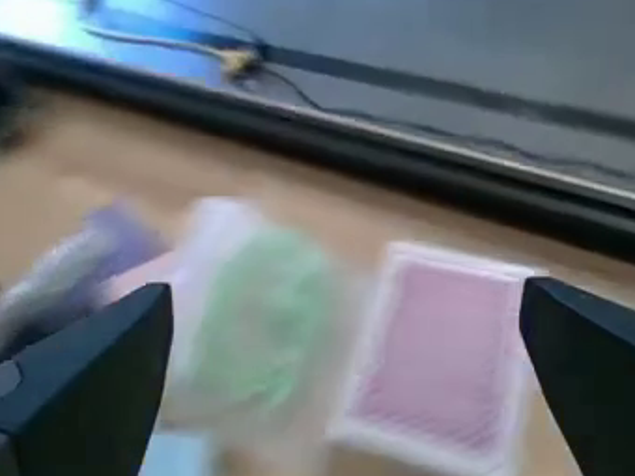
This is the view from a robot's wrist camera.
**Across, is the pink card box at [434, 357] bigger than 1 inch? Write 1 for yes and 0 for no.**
1

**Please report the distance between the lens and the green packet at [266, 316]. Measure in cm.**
28.1 centimeters

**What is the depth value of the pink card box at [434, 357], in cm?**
24.3 centimeters

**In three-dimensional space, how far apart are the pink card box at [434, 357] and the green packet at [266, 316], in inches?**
3.1 inches

